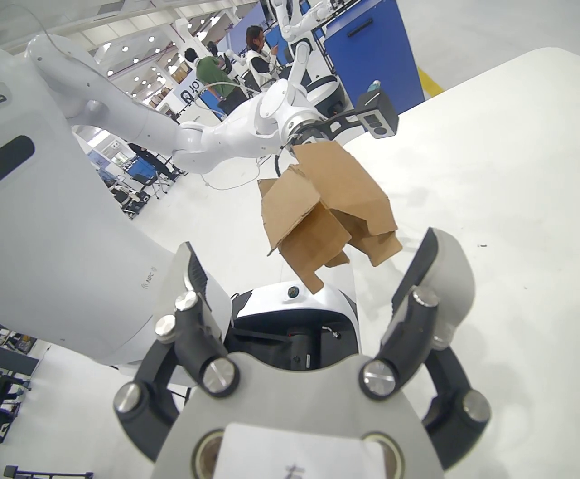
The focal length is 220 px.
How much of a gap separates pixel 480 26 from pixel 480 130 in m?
2.833

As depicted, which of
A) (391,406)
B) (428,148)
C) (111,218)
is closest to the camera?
(391,406)

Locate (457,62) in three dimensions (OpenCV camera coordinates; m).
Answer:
(1.468, -1.500, 1.881)

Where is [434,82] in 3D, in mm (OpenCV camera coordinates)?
(1247, -1310, 1900)

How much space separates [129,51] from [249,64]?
4.408m

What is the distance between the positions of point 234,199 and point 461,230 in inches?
101.02

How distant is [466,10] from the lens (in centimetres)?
237.5

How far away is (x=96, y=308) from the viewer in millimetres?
282

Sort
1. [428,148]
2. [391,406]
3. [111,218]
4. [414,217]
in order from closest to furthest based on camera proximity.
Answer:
[391,406]
[111,218]
[414,217]
[428,148]

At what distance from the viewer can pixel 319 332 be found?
796 millimetres

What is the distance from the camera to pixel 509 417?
20.6 centimetres

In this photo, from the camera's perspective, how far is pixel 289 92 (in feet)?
1.204

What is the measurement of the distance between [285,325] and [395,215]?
0.615 metres

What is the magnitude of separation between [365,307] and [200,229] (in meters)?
2.635

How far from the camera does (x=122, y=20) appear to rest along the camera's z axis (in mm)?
4468

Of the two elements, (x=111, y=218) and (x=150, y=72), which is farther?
(x=150, y=72)

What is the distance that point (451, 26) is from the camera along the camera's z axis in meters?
2.319

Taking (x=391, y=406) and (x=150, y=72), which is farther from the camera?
(x=150, y=72)

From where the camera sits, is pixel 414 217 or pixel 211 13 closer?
pixel 414 217

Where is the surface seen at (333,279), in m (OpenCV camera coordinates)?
(0.210, 0.279, 1.186)

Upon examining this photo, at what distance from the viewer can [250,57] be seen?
111.52 inches

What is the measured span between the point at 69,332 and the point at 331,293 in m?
0.686

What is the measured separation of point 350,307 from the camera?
74.8 centimetres
